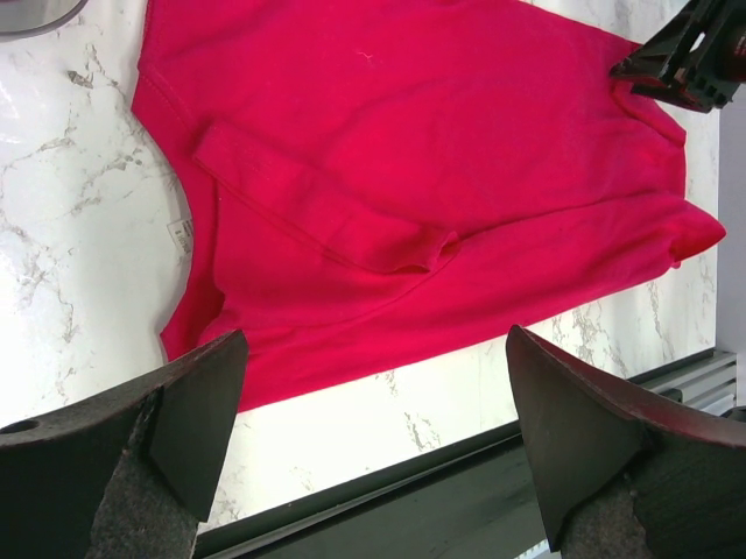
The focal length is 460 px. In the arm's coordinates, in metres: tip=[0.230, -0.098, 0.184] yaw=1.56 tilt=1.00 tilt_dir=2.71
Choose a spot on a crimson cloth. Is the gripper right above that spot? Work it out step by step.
Crimson cloth: at (417, 177)
Going straight down, the gripper lands at: (244, 311)
Offset right in the image ~ 0.146 m
Offset up in the image ~ 0.102 m
Image right, in the arm's axes = (cos(yaw), sin(yaw)) = (cos(1.56), sin(1.56)) = (0.011, 1.000)
Image up, in the arm's axes = (-sin(yaw), cos(yaw)) = (-1.000, 0.011)
Move = offset right * image right + offset up * image up = 0.146 * (0.011, 1.000) + 0.102 * (-1.000, 0.011) = (-0.100, 0.147) m
Goal = tip + move = (0.230, -0.098) + (-0.100, 0.147) = (0.130, 0.049) m
Distance to move = sqrt((-0.100)**2 + 0.147**2) = 0.178 m
Lined up (within 0.02 m)? 0.178 >= 0.02, so no
